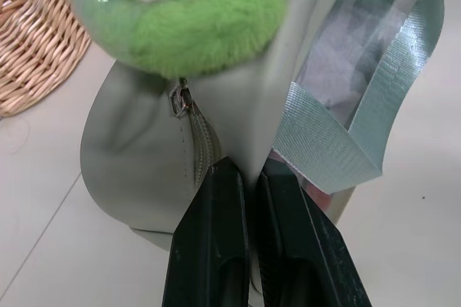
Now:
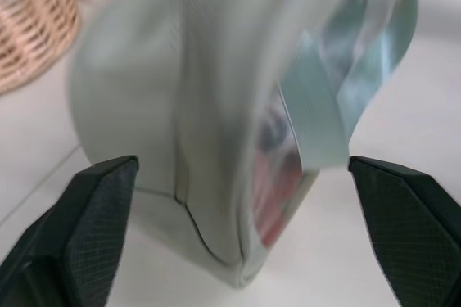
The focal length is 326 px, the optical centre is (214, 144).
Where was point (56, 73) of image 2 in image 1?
[83, 68]
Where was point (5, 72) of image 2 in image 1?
[44, 77]
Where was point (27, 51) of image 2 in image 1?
[55, 54]
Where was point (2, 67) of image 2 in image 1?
[41, 73]
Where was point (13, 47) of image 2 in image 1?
[44, 55]
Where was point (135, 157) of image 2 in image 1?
on the gripper
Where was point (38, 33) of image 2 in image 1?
[61, 37]
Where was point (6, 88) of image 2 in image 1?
[48, 90]
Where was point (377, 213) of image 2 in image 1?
on the gripper
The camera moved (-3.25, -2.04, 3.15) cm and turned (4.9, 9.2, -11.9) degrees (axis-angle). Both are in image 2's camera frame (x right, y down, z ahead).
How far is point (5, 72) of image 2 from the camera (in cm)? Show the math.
Match in image 1: (44, 77)
Lens distortion: small
With the camera's turn undone = (44, 77) rotated by (-4.9, -9.2, 11.9) degrees = (-8, 58)
Parallax in y = 58 - 72 = -14 px
Pixels from centre = 58 - 144 = -86 px
Depth = (focal length · move down - pixels from centre · move ahead) / parallax = (326 · (-2.04) - (-86) · 3.15) / (-14) = (-665.04 - (-270.9)) / (-14) = -394.14 / (-14) = 28.2 cm
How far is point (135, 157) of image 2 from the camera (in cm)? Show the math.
Match in image 1: it moves with the camera, so can't triangulate
Depth ≈ 10.4 cm
